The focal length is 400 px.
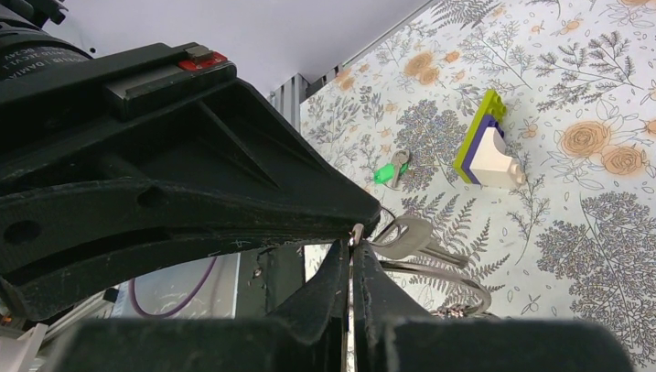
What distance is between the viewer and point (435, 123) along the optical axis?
0.478 metres

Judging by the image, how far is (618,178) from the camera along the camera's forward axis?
30.4 centimetres

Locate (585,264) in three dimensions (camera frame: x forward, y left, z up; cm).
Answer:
(28.8, -19.8, -6.0)

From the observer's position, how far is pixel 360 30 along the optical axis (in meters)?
0.763

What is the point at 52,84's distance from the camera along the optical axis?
12.1 centimetres

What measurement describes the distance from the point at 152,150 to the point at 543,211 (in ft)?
1.036

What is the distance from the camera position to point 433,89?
0.514 m

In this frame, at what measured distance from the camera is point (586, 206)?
12.17 inches

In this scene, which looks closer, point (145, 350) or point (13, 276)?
point (145, 350)

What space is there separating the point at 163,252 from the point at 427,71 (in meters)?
0.482

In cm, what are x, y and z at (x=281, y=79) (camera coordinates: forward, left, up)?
(83.4, 9.5, 22.0)

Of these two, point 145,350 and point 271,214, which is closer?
point 145,350

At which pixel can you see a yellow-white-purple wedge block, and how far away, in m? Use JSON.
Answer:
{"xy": [489, 143], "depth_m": 0.367}

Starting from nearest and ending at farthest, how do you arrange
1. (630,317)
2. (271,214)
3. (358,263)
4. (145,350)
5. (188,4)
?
(145,350), (358,263), (271,214), (630,317), (188,4)

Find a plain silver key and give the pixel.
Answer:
(413, 236)

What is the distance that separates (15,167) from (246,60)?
0.732 metres

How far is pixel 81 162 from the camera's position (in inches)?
4.72

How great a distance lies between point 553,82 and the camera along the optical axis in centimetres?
39.4

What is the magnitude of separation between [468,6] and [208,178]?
545 mm
